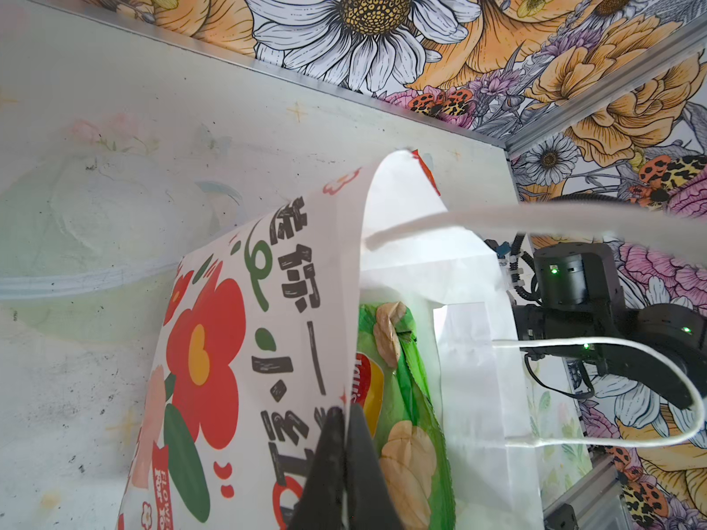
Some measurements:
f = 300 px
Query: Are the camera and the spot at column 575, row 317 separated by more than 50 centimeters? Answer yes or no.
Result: no
